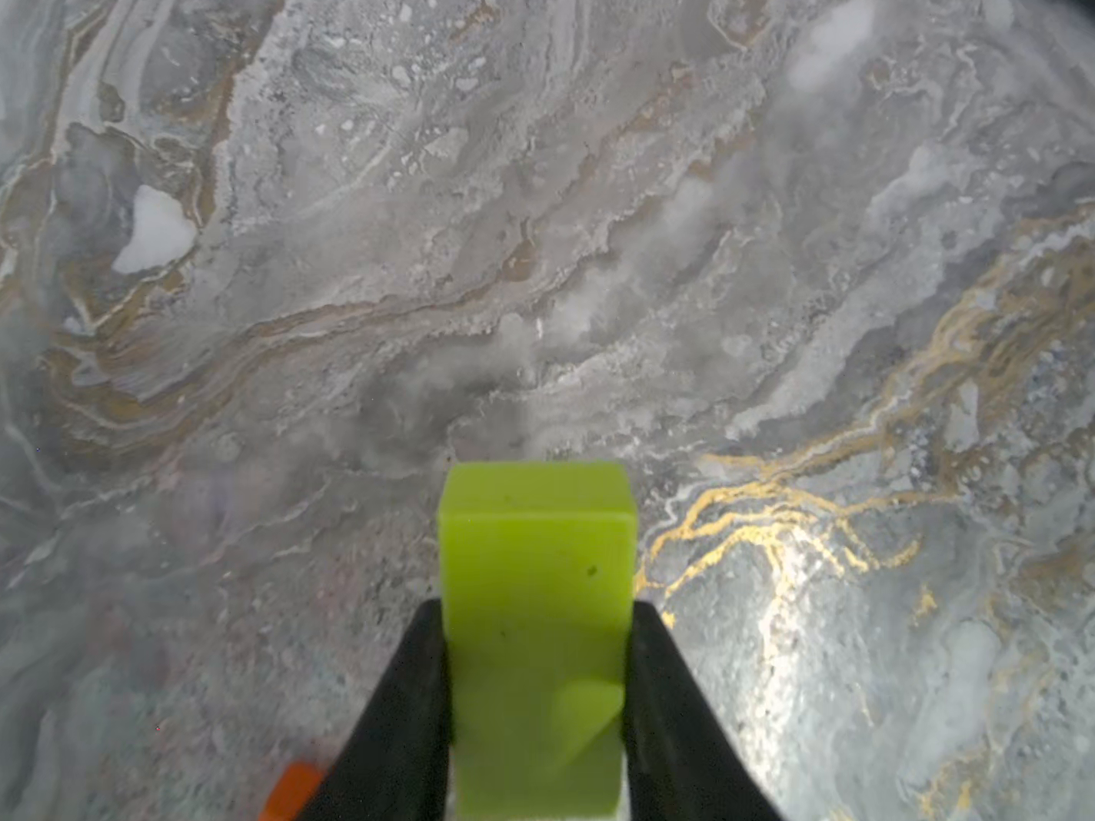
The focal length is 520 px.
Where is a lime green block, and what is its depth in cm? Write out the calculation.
Location: (535, 521)
Edges: (447, 642), (626, 642)
Apparent size = 626 - 447 = 179 px
True size ≈ 2.8 cm
Distance = focal length × true size / apparent size = 520 × 2.8 / 179 = 8.1 cm
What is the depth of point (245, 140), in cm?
12.5
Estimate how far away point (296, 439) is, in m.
0.120
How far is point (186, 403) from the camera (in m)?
0.121
